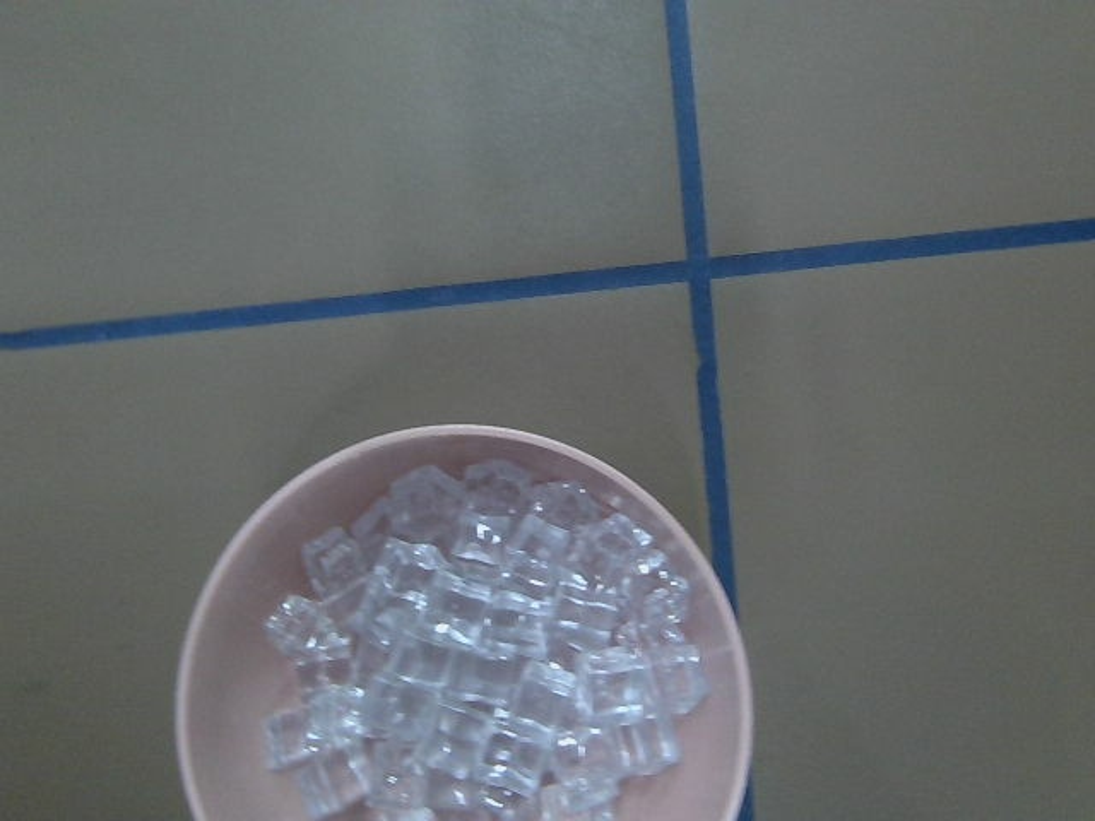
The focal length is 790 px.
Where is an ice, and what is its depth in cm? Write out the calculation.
Pixel: (298, 628)
Edge pixels: (279, 608), (326, 656)
Apparent size = √((326 - 279)² + (656 - 608)²) = 67 px
Real size ≈ 2.8 cm
Distance = focal length × real size / apparent size = 790 × 2.8 / 67 = 33.0 cm
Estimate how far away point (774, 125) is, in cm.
36.8
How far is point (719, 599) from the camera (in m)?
0.269
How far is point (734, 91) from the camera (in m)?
0.369
